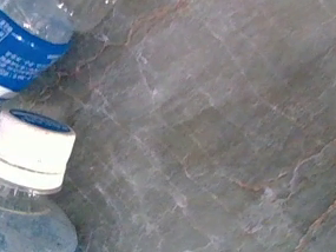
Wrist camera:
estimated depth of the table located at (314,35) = 170 mm
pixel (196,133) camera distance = 187 mm
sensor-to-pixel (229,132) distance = 183 mm
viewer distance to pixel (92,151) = 200 mm
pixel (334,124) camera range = 173 mm
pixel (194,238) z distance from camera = 192 mm
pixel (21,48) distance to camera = 150 mm
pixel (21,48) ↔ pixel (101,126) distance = 57 mm
